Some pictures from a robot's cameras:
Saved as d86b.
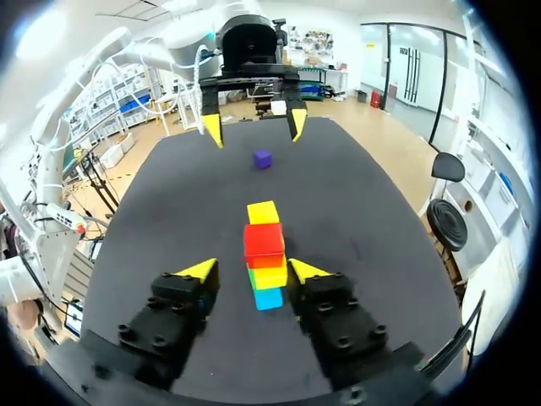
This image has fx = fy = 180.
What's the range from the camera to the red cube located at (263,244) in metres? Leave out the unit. 0.14
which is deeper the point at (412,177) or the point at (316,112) point at (316,112)
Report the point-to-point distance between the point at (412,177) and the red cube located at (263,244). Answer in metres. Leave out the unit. 2.20
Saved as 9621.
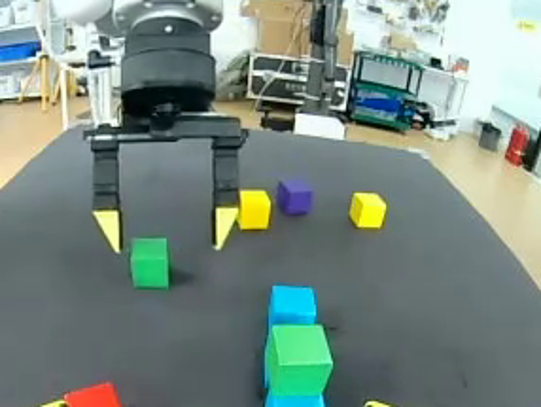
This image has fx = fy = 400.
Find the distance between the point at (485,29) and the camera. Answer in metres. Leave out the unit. 4.12
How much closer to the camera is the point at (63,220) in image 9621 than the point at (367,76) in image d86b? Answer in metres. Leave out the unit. 2.93
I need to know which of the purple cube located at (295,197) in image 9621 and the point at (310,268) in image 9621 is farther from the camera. purple cube located at (295,197) in image 9621
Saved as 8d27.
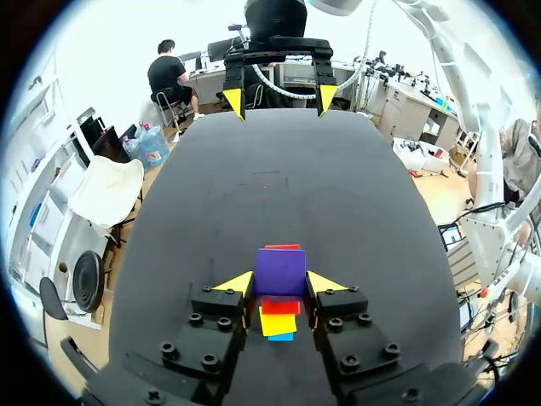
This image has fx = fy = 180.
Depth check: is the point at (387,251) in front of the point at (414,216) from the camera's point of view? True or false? True
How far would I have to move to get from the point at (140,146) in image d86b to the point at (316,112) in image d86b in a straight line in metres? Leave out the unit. 3.15
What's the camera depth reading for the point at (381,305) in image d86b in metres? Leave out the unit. 0.17
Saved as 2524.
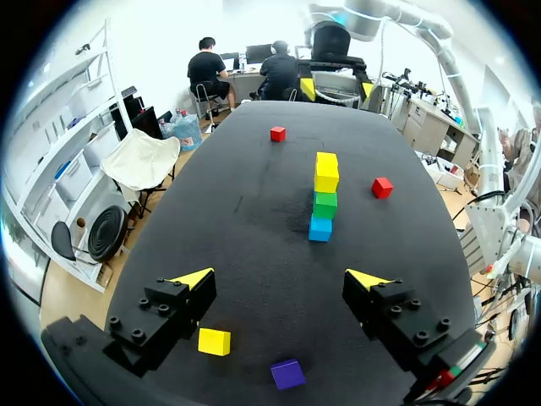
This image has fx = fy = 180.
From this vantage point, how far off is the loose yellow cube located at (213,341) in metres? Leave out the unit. 0.15
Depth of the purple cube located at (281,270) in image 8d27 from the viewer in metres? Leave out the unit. 0.10
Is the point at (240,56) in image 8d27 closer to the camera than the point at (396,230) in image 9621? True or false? True
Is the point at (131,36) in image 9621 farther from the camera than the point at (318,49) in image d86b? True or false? False
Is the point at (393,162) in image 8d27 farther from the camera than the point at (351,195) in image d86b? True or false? True
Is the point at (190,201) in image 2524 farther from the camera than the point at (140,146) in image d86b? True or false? False
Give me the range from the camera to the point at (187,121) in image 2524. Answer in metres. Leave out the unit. 1.61
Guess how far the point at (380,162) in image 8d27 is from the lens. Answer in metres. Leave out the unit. 0.40
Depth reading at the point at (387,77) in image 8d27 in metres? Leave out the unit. 1.29
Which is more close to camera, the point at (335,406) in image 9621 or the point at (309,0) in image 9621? point at (335,406) in image 9621
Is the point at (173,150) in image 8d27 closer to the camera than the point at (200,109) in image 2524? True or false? True
